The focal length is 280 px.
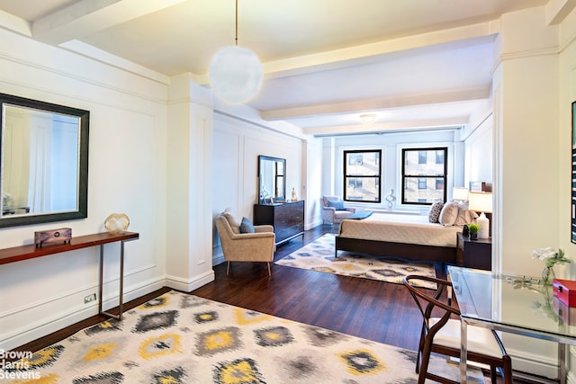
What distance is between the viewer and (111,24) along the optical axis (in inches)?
85.3

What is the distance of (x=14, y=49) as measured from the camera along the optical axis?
2.34 meters

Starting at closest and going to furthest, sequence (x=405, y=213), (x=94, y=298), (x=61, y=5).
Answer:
(x=61, y=5), (x=94, y=298), (x=405, y=213)

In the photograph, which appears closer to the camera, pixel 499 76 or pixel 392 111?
pixel 499 76

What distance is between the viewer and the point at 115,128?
123 inches

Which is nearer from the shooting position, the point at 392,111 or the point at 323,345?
the point at 323,345

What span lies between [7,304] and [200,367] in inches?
66.9

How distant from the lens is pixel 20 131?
238cm

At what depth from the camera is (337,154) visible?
8938 millimetres

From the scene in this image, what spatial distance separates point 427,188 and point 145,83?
284 inches

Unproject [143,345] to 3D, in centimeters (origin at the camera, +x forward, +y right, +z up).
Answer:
(236, -120, -128)

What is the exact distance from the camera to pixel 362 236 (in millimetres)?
5016

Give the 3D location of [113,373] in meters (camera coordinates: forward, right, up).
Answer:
(2.02, -1.24, -1.29)

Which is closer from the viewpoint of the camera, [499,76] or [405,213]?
[499,76]

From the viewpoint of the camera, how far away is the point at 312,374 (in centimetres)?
204

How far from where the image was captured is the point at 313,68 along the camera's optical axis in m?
3.03

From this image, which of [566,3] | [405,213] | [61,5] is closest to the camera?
[566,3]

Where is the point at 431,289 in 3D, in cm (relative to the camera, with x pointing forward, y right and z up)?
(369, 186, -126)

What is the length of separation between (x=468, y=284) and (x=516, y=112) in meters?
1.33

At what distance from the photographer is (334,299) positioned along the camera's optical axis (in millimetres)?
3371

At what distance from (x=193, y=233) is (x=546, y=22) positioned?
3893 millimetres

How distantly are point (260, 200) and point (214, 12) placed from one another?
399 cm

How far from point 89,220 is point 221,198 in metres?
2.18
